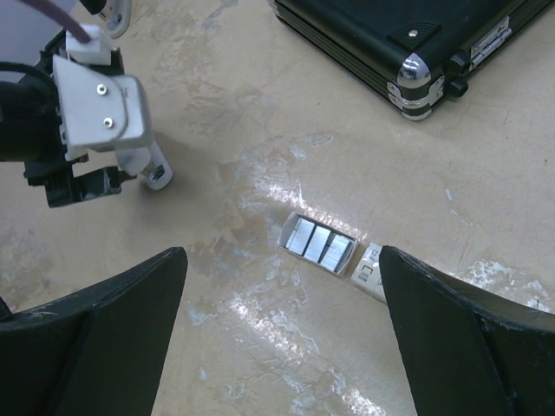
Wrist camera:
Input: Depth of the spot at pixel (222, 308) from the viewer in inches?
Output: Roughly 11.3 inches.
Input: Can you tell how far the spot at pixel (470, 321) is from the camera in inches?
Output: Roughly 3.0 inches.
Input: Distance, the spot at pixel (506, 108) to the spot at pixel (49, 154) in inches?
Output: Roughly 13.3 inches.
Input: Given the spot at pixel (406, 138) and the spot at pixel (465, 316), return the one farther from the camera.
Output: The spot at pixel (406, 138).
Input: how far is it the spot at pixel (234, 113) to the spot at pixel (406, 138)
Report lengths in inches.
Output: Roughly 6.8 inches.
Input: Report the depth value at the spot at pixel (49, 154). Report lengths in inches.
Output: Roughly 10.0 inches.
